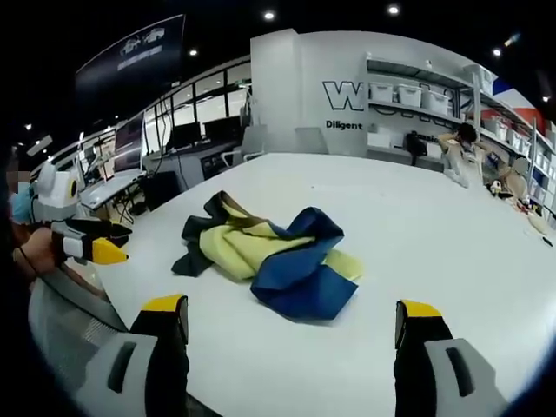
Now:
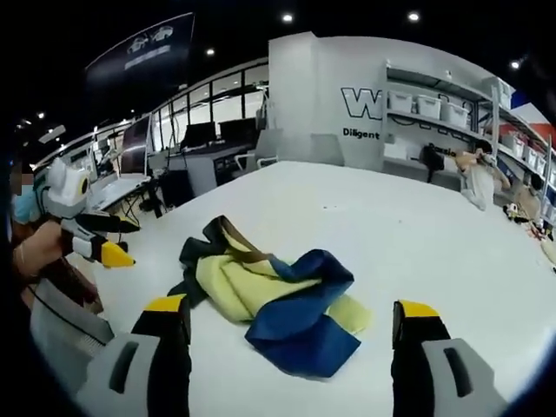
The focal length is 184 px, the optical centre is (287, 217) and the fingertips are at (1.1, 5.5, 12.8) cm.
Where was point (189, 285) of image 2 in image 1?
[194, 256]
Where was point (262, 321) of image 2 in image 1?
[265, 272]
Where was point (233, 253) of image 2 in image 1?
[233, 223]
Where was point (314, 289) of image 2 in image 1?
[309, 245]
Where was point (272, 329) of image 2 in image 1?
[274, 279]
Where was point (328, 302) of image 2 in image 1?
[323, 253]
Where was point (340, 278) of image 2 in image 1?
[331, 233]
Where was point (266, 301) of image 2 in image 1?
[267, 255]
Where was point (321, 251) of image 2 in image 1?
[313, 209]
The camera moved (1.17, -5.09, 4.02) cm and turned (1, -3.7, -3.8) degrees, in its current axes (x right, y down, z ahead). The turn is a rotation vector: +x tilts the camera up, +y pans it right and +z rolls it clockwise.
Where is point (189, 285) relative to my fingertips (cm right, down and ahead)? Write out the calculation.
Match in image 1: (194, 256)
Lens distortion: too large to triangulate
Depth by eye ≈ 26.2 cm
Right of the camera ≈ -16.5 cm
Down from the camera ≈ 11.4 cm
From the fingertips = (right, down, depth) - fingertips = (-16.5, 11.4, 26.2) - (1.1, 5.5, 12.8) = (-17.6, 5.9, 13.4) cm
If I closed now, would that point be between the fingertips? no
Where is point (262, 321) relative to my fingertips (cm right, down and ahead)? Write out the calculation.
Match in image 1: (265, 272)
Lens distortion: too large to triangulate
Depth by eye ≈ 19.7 cm
Right of the camera ≈ -3.0 cm
Down from the camera ≈ 12.6 cm
From the fingertips = (right, down, depth) - fingertips = (-3.0, 12.6, 19.7) - (1.1, 5.5, 12.8) = (-4.1, 7.1, 6.9) cm
If I closed now, would that point be between the fingertips? no
